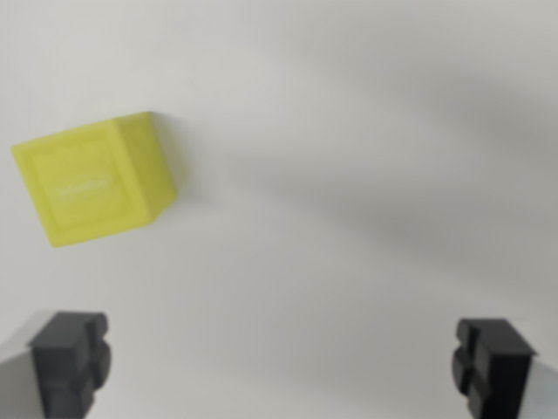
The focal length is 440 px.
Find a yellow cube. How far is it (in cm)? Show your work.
Position in the image: (98, 179)
Endpoints: (81, 127), (111, 233)
Apparent size = sqrt((111 - 81)^2 + (233 - 127)^2) = 110 px
Actual size ≈ 5.4 cm
Depth = focal length * actual size / apparent size = 440 * 5.4 / 110 = 21.6 cm
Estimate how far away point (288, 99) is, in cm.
25.9
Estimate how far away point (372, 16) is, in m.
0.247
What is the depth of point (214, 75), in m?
0.256
